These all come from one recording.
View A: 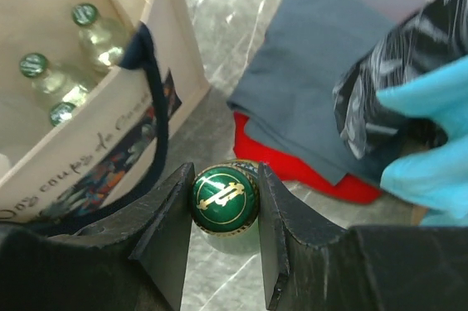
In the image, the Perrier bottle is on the left.
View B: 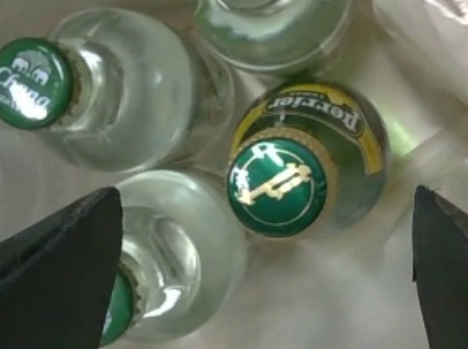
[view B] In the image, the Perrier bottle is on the right.
